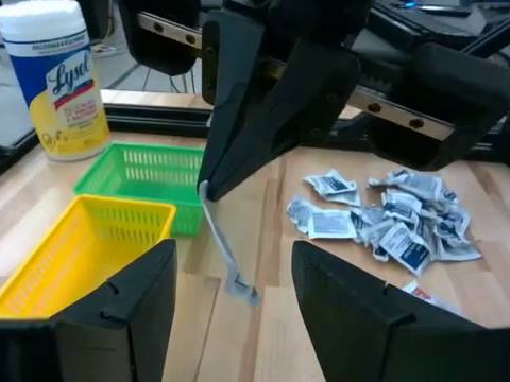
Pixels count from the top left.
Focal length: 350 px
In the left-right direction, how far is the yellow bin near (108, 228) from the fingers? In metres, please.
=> Left 0.118 m
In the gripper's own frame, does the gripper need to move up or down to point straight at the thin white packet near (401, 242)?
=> Down
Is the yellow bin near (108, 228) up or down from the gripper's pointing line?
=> Down
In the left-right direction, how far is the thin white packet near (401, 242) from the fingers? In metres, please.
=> Right 0.191 m
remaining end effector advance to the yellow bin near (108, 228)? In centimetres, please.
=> 25.0 cm
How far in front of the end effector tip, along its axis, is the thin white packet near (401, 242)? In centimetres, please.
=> 21.9 cm
